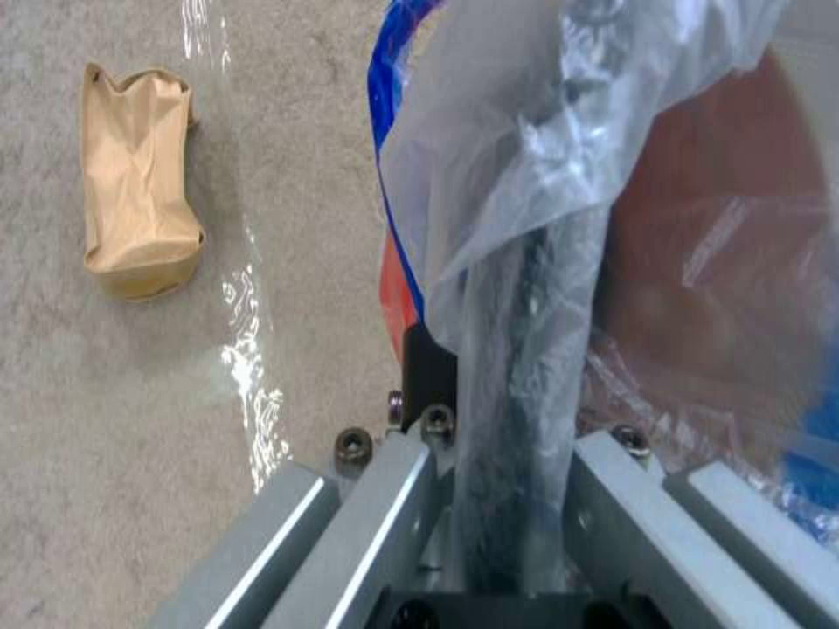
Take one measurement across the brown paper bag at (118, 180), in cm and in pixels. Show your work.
Real span ≈ 8.2 cm
Endpoints: (84, 181), (183, 180)
Span in pixels = √((183 - 84)² + (181 - 180)²) = 99 px
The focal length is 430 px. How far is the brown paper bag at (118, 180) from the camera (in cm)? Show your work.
Distance from the camera = focal length · real span / span in pixels = 430 · 8.2 / 99 = 35.6 cm
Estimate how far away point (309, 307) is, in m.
0.44
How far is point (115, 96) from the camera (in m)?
0.36
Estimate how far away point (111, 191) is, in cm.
35.5
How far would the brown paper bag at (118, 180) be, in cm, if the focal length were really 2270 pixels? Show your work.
Distance from the camera = focal length · real span / span in pixels = 2270 · 8.2 / 99 = 188.0 cm
